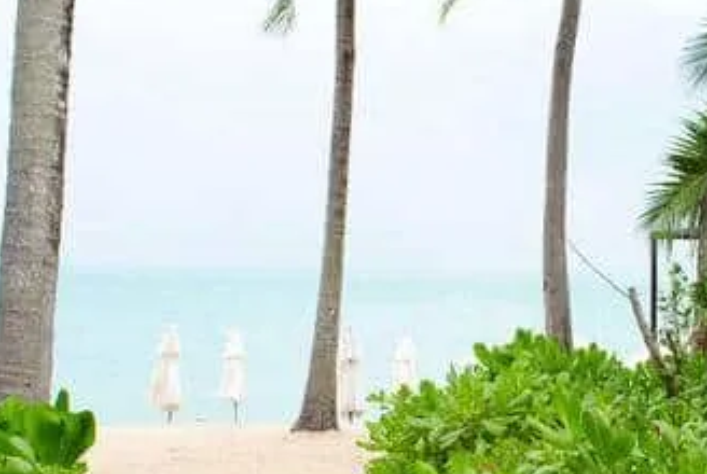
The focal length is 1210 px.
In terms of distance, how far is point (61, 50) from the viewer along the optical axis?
5.20m

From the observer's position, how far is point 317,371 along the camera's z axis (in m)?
12.3

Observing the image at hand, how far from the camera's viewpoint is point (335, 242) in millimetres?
12302

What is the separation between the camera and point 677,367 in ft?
22.4

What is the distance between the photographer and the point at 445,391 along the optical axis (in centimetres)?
707

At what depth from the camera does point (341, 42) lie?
12.5m

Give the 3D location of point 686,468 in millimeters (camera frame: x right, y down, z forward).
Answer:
(792, 551, 2801)

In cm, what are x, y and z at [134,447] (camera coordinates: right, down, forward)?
(-198, 192, 1113)

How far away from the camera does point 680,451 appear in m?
3.64

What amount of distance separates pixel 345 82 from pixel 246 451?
390cm

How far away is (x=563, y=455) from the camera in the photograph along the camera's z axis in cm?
374

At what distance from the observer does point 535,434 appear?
18.1 feet

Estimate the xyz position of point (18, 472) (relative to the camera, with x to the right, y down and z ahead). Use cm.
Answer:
(-60, 43, 222)
